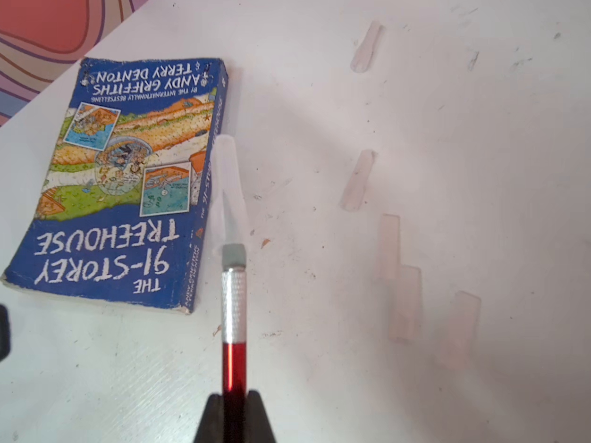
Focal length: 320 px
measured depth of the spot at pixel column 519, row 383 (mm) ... 188
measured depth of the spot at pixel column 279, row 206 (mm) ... 237
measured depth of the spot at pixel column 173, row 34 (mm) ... 320
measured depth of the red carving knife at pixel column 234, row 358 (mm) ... 94
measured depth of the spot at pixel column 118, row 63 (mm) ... 263
